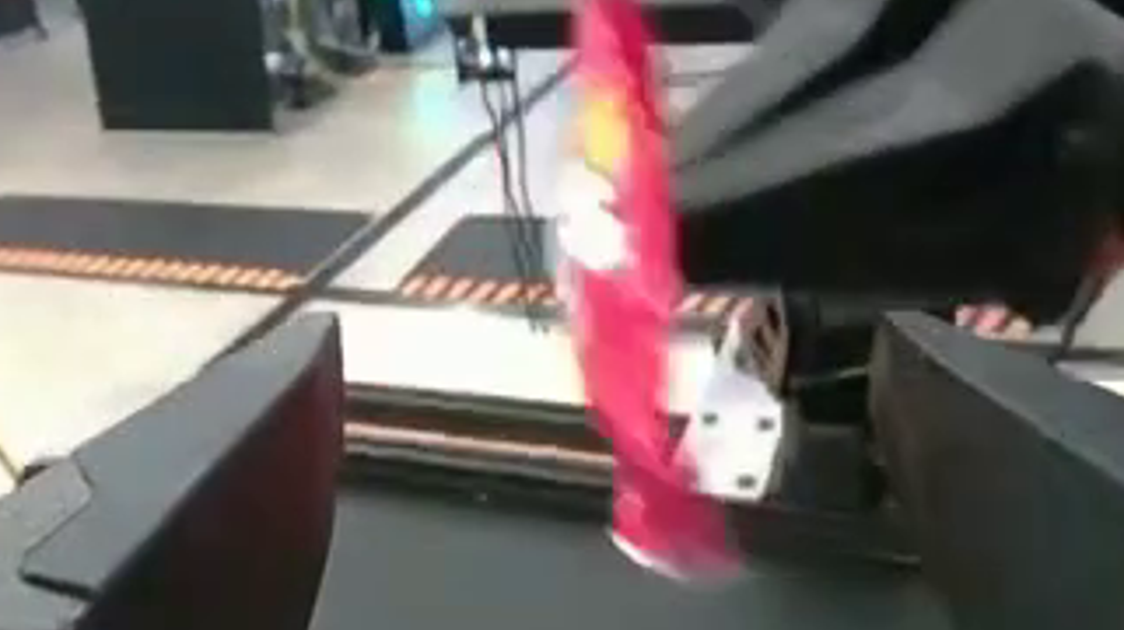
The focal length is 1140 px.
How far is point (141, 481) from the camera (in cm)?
7.2
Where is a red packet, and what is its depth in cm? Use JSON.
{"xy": [614, 222], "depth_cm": 11.4}
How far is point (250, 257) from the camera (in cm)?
332.0
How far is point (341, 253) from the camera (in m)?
3.27
